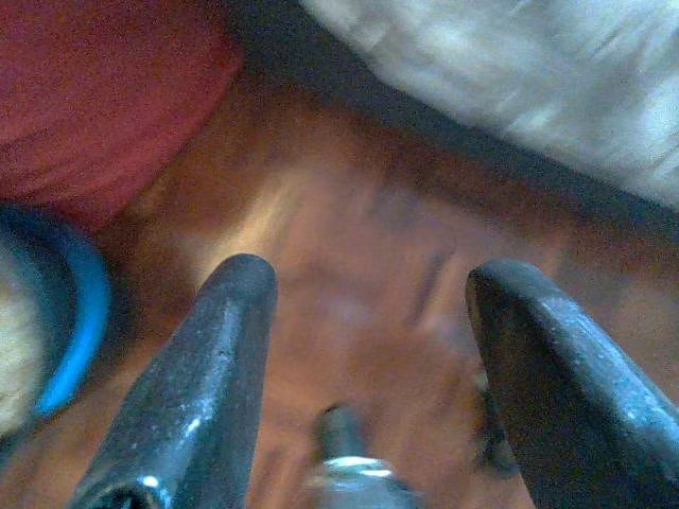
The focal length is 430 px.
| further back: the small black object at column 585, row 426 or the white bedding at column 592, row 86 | The white bedding |
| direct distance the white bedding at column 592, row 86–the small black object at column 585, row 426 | 37.9 cm |
